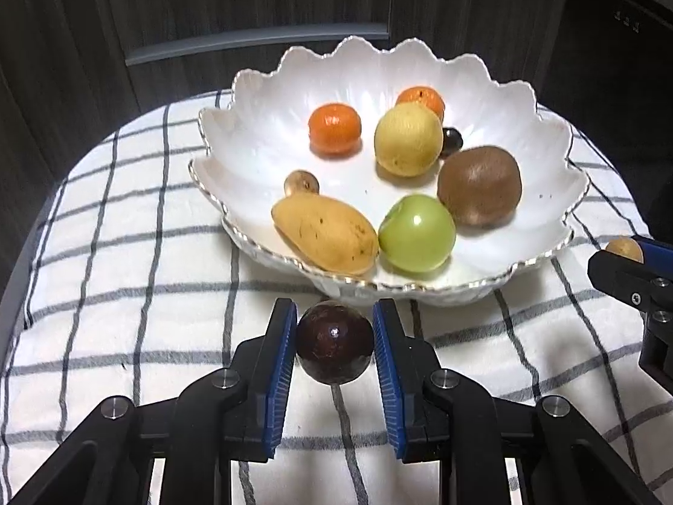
To centre the checked cloth at pixel (142, 296) in the photo, should the camera be panned right or left?
Answer:
left
If a marble started at the checked cloth at pixel (142, 296) and rolled straight toward the left edge of the photo, would it cross the photo's centre line?
Answer:
no
